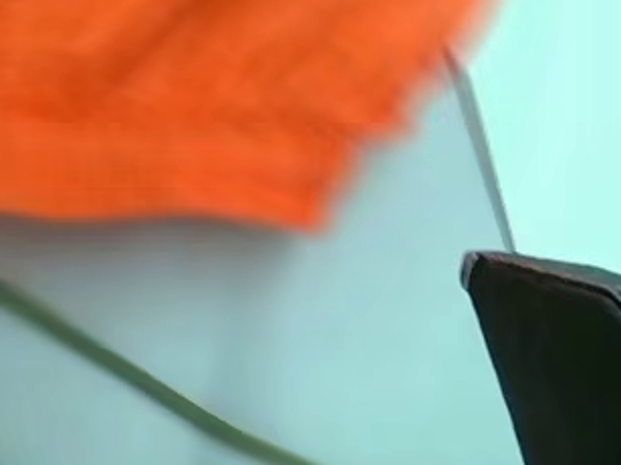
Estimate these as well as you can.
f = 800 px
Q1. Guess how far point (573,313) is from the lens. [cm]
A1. ~8.4 centimetres

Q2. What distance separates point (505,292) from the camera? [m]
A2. ~0.099 metres

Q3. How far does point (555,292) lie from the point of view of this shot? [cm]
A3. ~8.7 centimetres

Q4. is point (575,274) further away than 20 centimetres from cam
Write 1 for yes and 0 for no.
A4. 0

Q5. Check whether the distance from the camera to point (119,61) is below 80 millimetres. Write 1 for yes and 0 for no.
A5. 0

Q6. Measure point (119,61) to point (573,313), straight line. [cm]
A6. ~12.3 centimetres

